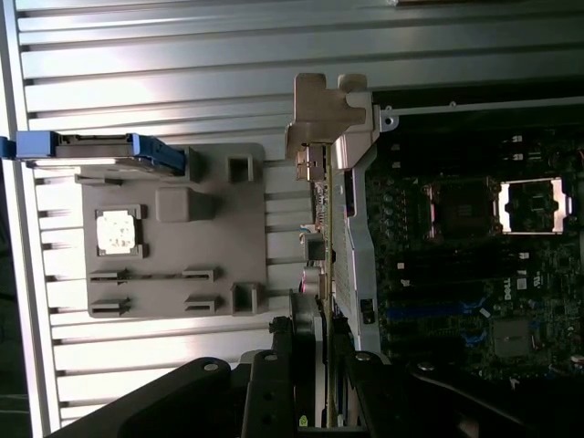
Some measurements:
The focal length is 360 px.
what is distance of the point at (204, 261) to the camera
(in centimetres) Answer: About 43.7 centimetres.
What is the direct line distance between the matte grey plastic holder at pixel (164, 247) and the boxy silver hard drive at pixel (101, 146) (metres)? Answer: They're about 0.178 metres apart.
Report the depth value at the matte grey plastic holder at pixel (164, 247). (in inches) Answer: I'd estimate 17.1 inches.
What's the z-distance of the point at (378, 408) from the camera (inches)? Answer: The camera is 3.2 inches from the point at (378, 408).
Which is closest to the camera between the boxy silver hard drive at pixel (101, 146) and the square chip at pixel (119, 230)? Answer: The boxy silver hard drive is closer.
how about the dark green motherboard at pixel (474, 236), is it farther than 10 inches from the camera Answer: yes
